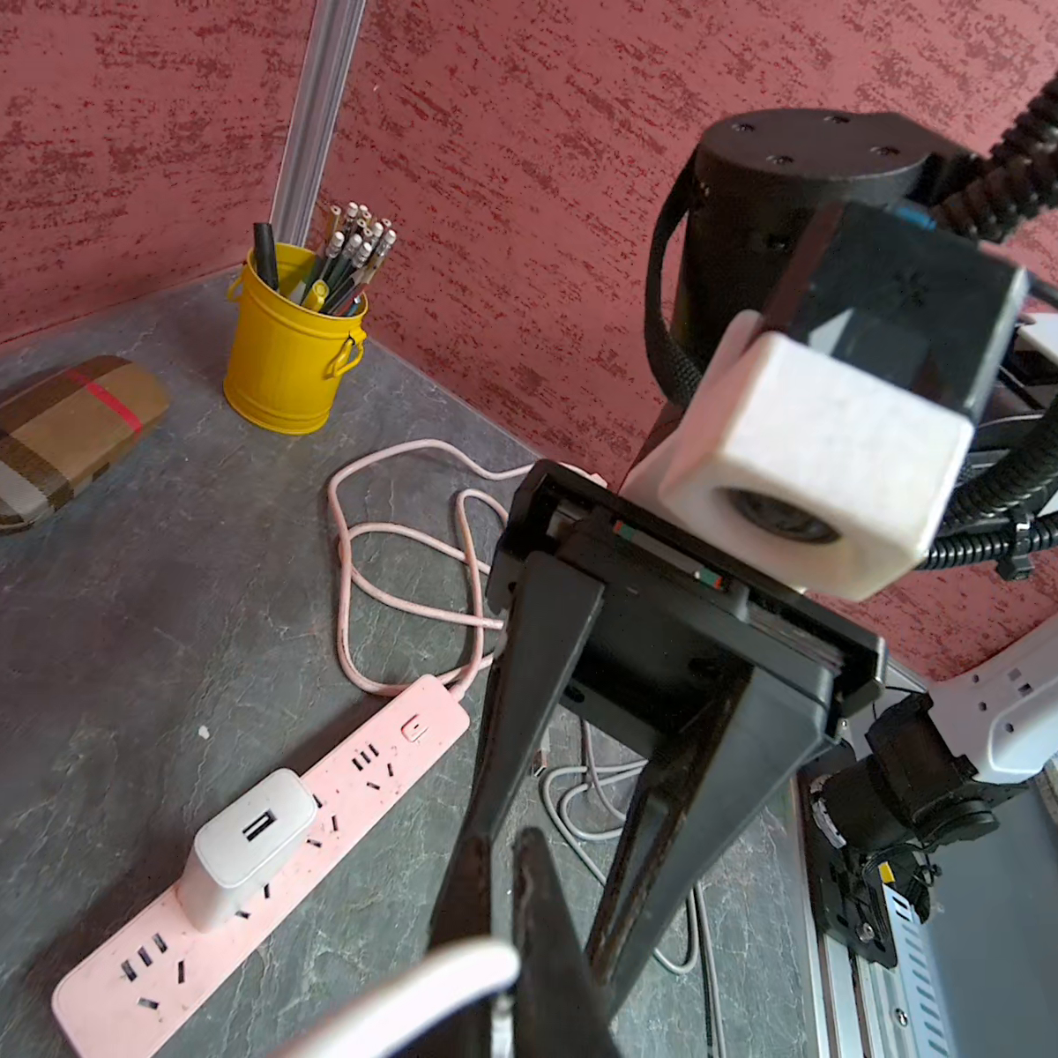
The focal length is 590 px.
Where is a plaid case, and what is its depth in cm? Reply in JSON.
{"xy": [45, 438], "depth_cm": 36.6}
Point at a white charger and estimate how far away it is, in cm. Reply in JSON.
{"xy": [252, 844], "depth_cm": 23.6}
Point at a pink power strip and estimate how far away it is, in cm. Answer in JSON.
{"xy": [208, 946], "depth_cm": 25.6}
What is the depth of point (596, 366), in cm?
71.3
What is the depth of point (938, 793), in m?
0.431
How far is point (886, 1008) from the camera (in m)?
0.429
